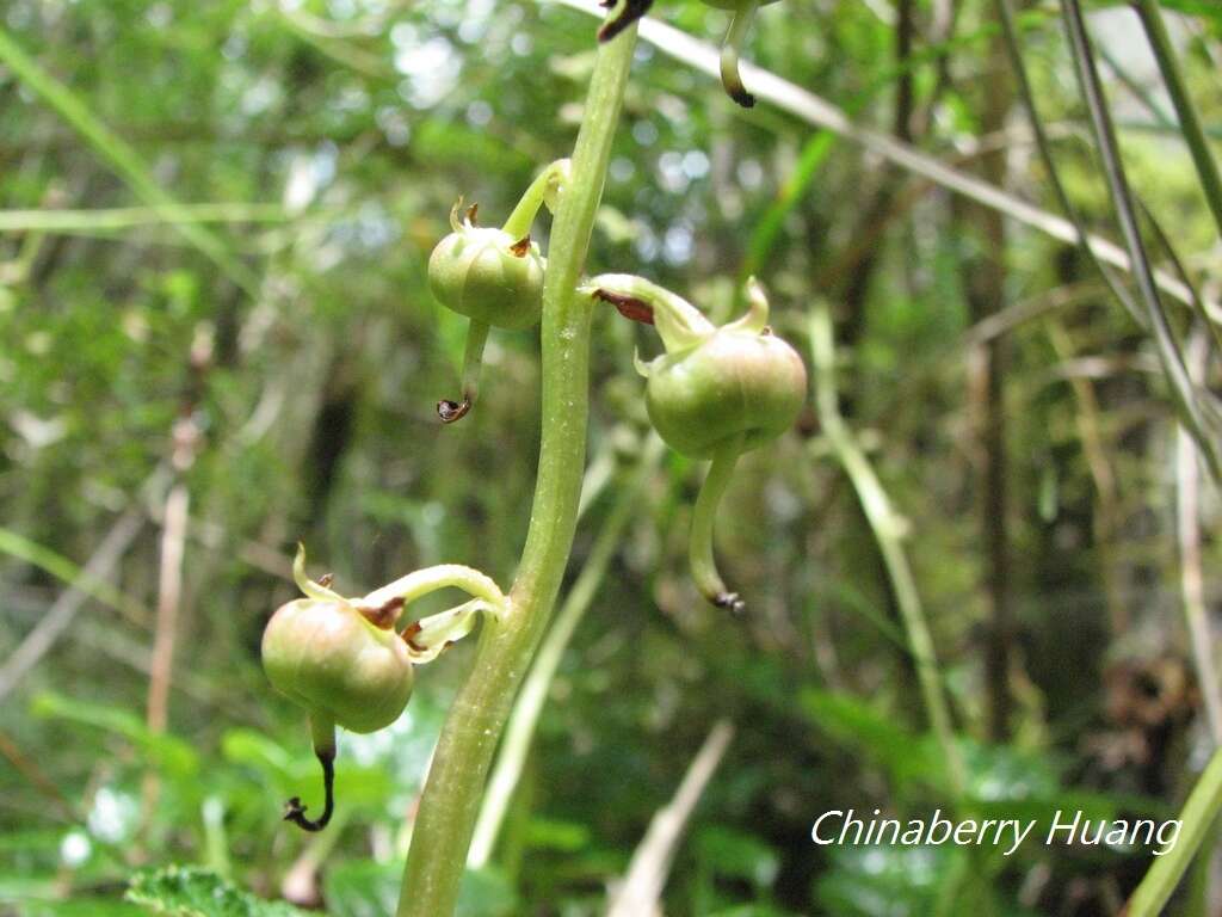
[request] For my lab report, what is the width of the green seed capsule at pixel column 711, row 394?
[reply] Approximately 0.006 m.
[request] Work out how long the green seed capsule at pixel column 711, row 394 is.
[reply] Approximately 0.012 m.
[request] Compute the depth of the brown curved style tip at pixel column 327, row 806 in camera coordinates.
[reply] Approximately 0.064 m.
